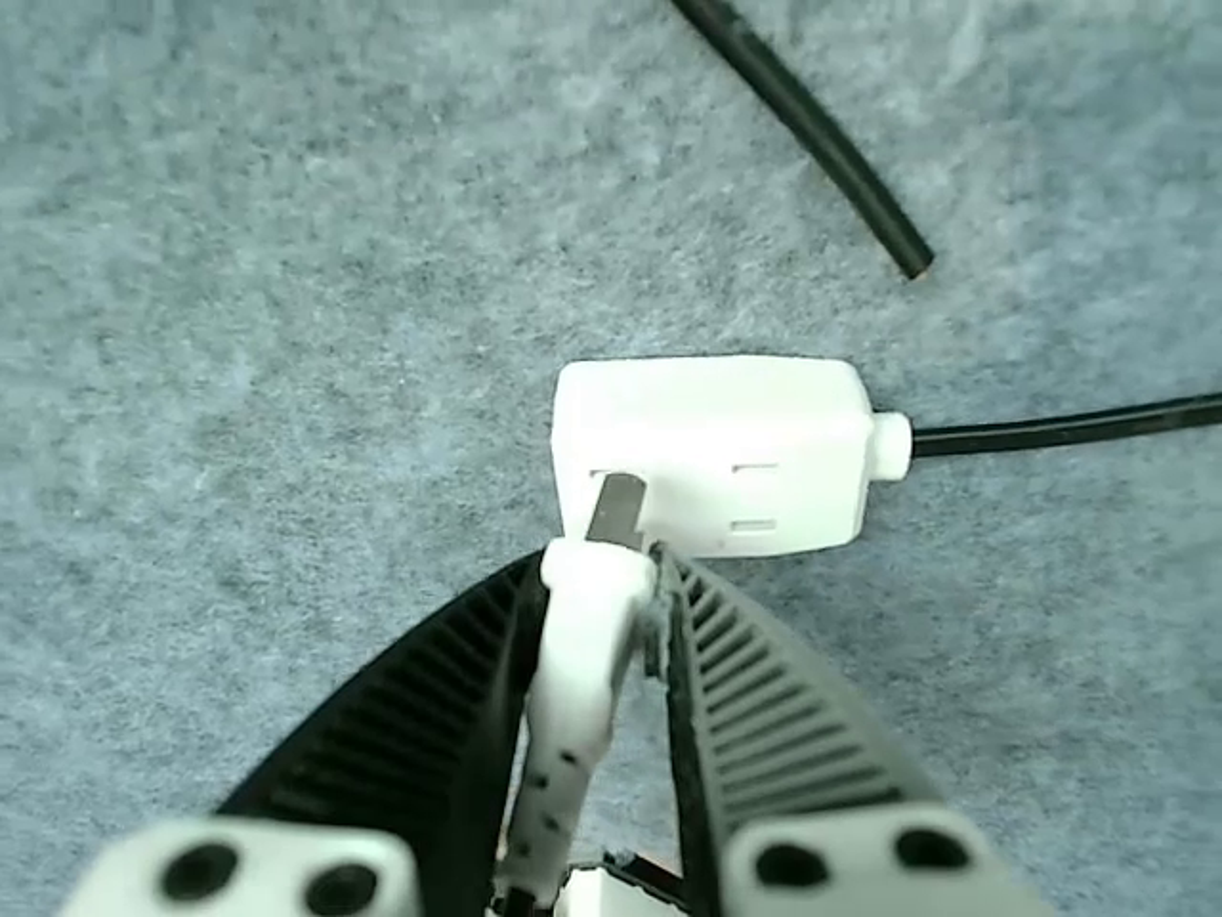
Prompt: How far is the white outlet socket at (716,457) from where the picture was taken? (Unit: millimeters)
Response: roughly 132 mm

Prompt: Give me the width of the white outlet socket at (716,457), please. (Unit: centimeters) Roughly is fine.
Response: roughly 3 cm

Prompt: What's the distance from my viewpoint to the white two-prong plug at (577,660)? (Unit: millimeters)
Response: roughly 115 mm

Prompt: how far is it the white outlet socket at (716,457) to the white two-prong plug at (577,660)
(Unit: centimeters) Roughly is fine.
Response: roughly 4 cm

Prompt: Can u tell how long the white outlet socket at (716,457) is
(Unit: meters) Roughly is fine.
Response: roughly 0.06 m

